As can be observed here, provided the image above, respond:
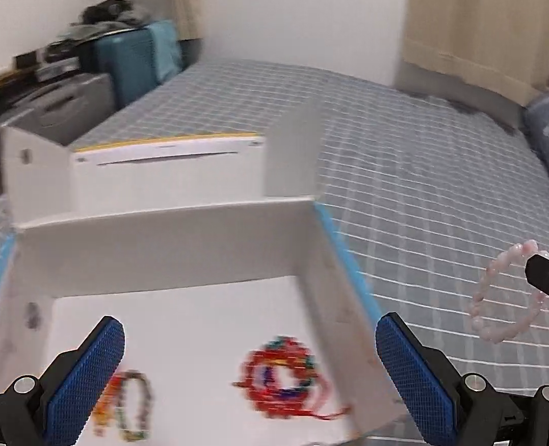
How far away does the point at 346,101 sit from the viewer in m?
0.99

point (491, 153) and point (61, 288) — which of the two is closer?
point (61, 288)

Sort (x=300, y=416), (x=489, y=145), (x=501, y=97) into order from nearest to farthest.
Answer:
(x=300, y=416) < (x=489, y=145) < (x=501, y=97)

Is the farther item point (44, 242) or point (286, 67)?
point (286, 67)

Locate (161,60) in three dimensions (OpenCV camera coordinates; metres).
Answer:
(-0.418, -0.629, 1.029)

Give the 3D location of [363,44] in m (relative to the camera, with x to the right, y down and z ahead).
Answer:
(0.358, -0.696, 1.050)

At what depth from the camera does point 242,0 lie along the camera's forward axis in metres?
1.04

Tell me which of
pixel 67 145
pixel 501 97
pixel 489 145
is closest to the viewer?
pixel 67 145

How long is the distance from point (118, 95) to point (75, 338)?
0.89m

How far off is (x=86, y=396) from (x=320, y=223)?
0.27m

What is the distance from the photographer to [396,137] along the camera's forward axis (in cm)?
85.4

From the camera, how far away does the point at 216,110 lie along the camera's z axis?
883mm

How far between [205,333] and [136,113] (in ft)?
2.49

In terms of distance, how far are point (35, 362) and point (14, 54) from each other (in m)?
0.97

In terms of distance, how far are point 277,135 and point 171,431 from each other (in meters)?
0.42

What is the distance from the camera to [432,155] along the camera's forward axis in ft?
2.61

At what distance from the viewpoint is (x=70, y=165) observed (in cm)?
44.4

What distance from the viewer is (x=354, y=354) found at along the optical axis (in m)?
0.26

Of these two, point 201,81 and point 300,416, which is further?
point 201,81

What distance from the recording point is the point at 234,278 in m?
0.38

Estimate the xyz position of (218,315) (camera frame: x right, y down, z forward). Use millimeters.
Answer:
(-64, 107, 346)

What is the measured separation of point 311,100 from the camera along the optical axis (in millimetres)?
977

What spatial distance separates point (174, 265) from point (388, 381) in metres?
0.25
